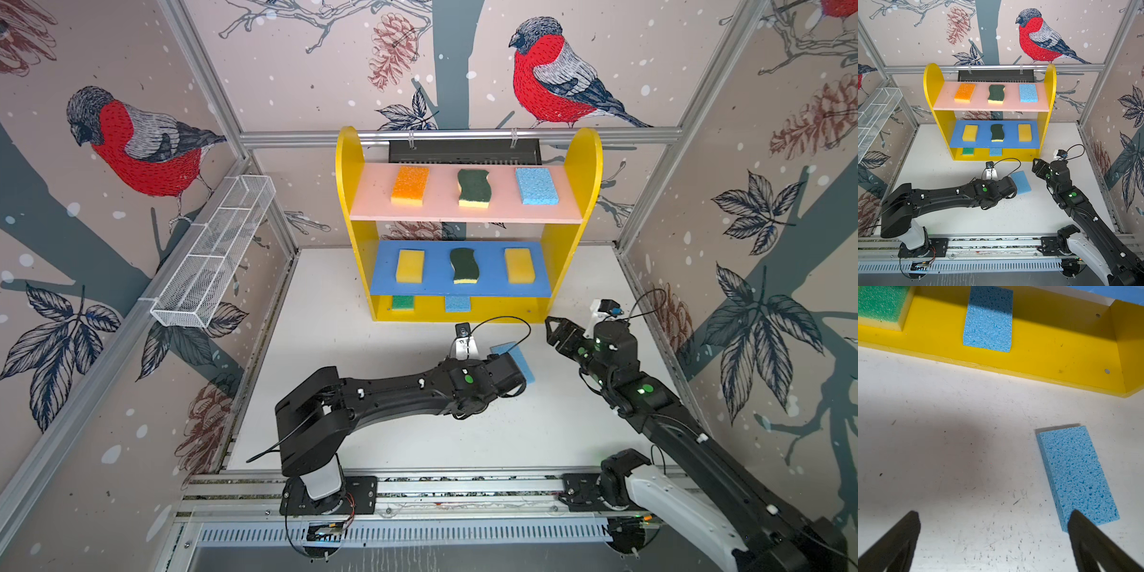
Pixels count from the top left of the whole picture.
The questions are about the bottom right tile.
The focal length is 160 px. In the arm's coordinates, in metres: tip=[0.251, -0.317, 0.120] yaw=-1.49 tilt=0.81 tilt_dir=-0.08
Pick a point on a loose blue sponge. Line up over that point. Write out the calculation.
Loose blue sponge: at (1076, 474)
Where the gripper would land: (976, 501)
Error right in the picture ≈ 0.132 m
Error up in the picture ≈ 0.028 m
Picture right, in the arm's axes = (cos(yaw), sin(yaw)) = (cos(-1.49), sin(-1.49)) = (0.081, -0.997)
Picture up, in the arm's axes = (-sin(yaw), cos(yaw)) = (0.997, 0.081)
Move = error right * picture right + error up * picture up = 0.132 * (0.081, -0.997) + 0.028 * (0.997, 0.081) = (0.039, -0.129) m
Target = tip + move = (0.251, -0.317) + (0.039, -0.129) = (0.290, -0.446) m
Length of the move = sqrt(0.039^2 + (-0.129)^2) = 0.135 m
Lined up to begin with (within 0.02 m)? 0.135 >= 0.02, so no
